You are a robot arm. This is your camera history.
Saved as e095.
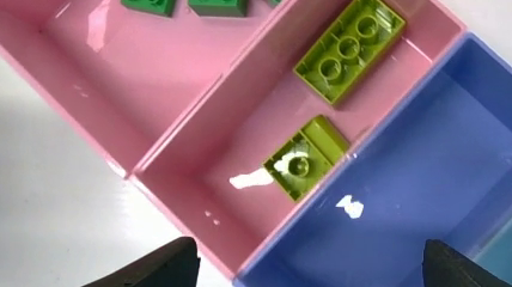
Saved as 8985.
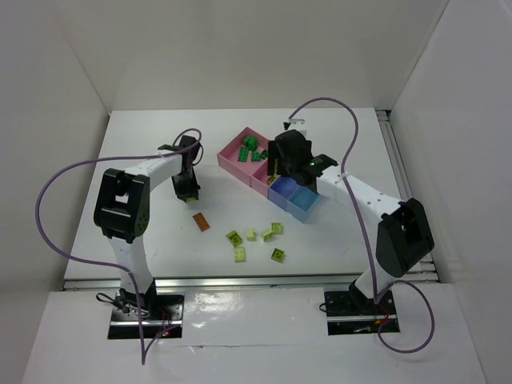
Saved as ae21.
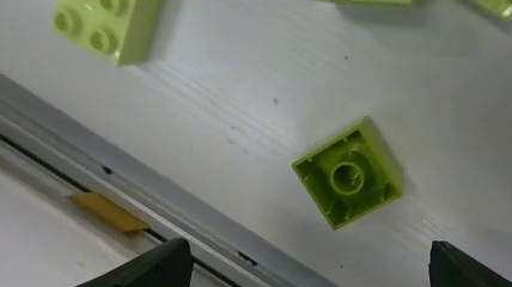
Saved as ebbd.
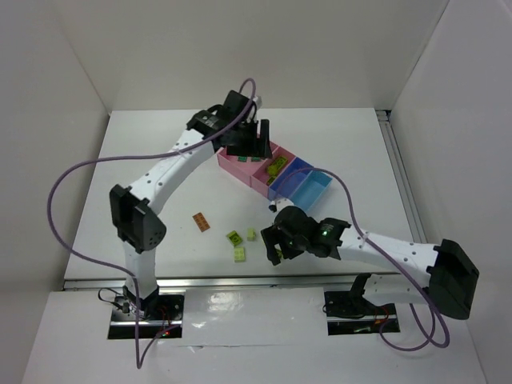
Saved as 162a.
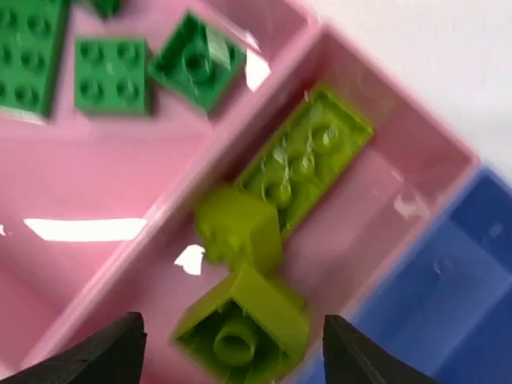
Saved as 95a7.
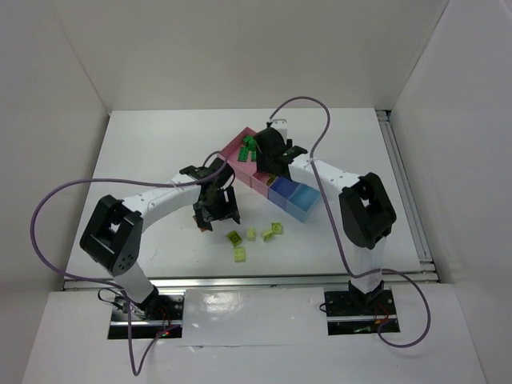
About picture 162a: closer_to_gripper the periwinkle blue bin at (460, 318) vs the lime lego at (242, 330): the lime lego
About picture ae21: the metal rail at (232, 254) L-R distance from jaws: left 0.041 m
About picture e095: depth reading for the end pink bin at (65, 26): 0.313 m
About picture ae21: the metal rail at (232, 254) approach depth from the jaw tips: 0.043 m
